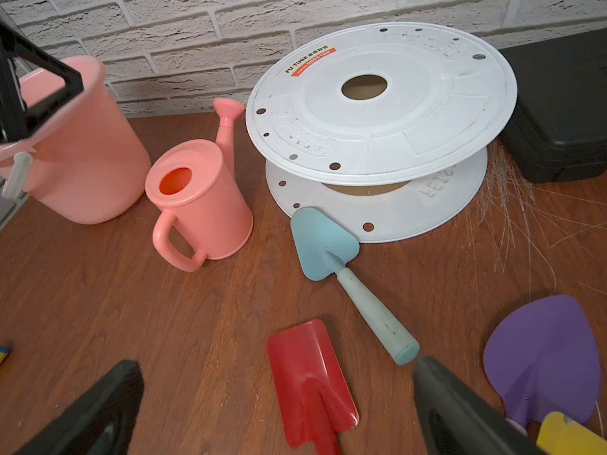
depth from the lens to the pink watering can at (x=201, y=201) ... 11.7 in
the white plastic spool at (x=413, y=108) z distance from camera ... 12.4 in
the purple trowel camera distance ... 10.4 in
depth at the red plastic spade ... 11.0 in
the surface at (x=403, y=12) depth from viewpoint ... 16.8 in
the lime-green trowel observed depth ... No lime-green trowel visible
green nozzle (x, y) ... No green nozzle in view
